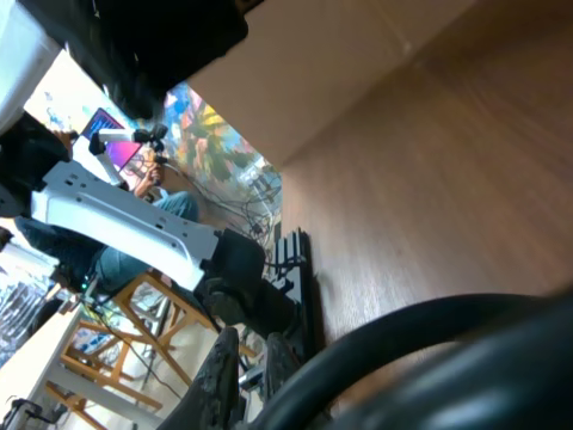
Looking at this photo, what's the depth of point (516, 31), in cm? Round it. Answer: Estimated at 63 centimetres.
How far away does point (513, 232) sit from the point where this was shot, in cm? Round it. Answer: Estimated at 40 centimetres.
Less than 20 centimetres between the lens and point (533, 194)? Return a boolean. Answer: False
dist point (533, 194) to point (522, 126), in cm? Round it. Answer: Around 12 centimetres, point to point.
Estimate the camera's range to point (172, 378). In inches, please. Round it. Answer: 88 inches, roughly.
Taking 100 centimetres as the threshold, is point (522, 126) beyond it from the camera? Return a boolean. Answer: False
